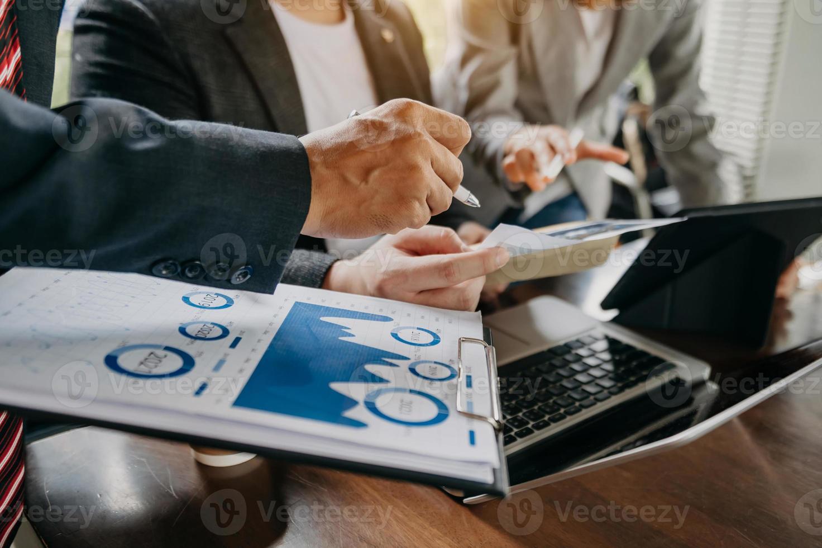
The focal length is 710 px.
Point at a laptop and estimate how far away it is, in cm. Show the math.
Position in the image: (577, 368)
Edge pixels: (498, 370), (708, 367)
Span in pixels = √((708 - 498)² + (370 - 367)²) = 210 px
Real span ≈ 21.8 cm
Depth = focal length · real span / span in pixels = 710 · 21.8 / 210 = 73.7 cm
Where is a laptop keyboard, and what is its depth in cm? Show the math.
Position in the image: (569, 382)
Edge pixels: (503, 409), (658, 356)
Span in pixels = √((658 - 503)² + (409 - 356)²) = 164 px
Real span ≈ 16.3 cm
Depth = focal length · real span / span in pixels = 710 · 16.3 / 164 = 70.6 cm
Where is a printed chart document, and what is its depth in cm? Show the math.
Position in the image: (560, 246)
Edge pixels: (488, 275), (684, 220)
Span in pixels = √((684 - 488)² + (275 - 220)²) = 204 px
Real span ≈ 20.0 cm
Depth = focal length · real span / span in pixels = 710 · 20.0 / 204 = 69.6 cm
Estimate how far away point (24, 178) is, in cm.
49.8
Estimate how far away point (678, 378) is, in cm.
73.7
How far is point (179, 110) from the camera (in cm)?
101.2
